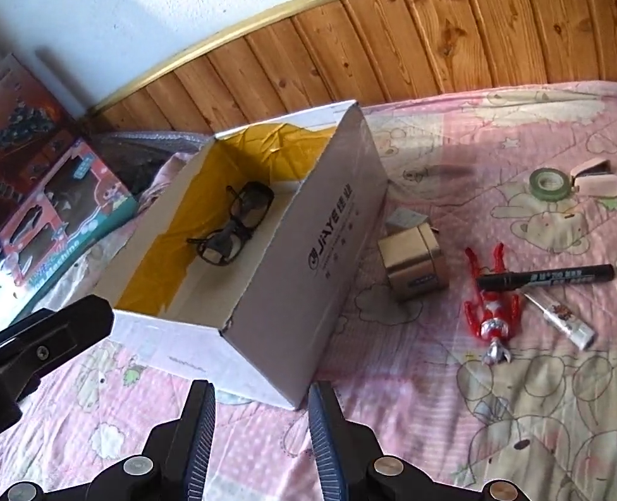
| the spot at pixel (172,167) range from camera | 73.1 cm |
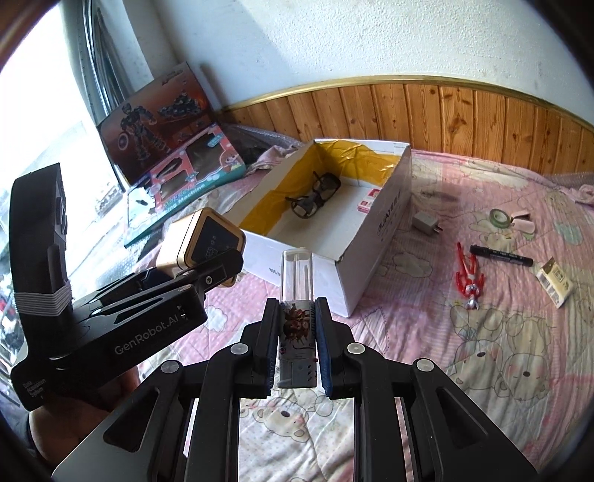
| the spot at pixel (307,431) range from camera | 20.1 cm |
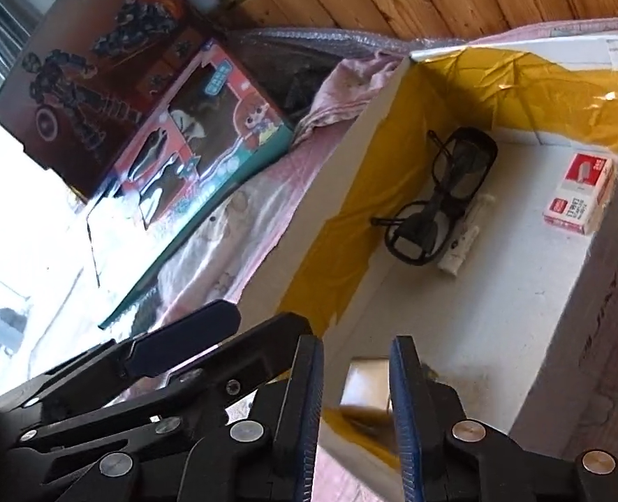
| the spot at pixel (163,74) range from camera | 74.3 cm |
